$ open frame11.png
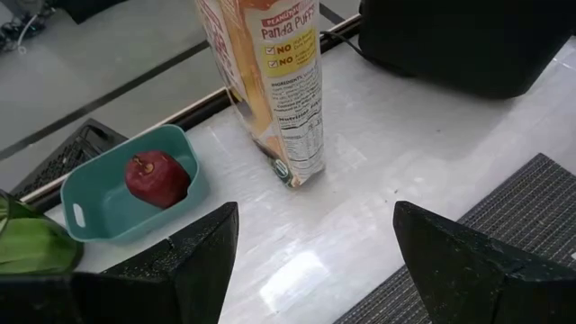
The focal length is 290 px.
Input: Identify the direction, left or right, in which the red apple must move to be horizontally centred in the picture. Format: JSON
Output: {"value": "right"}
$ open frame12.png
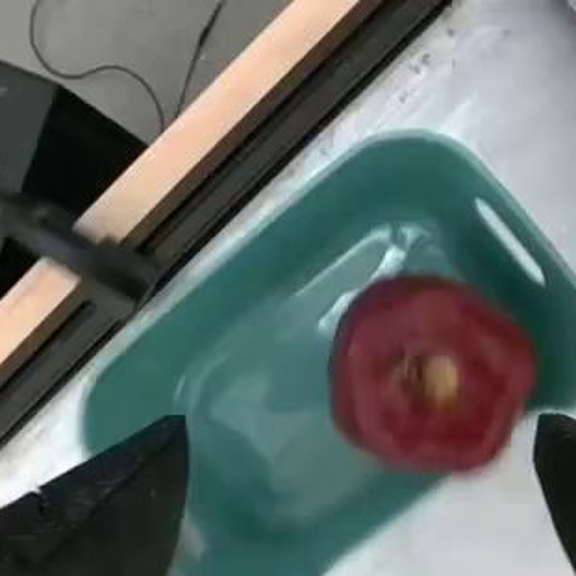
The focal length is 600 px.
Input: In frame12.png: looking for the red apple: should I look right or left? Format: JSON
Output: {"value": "right"}
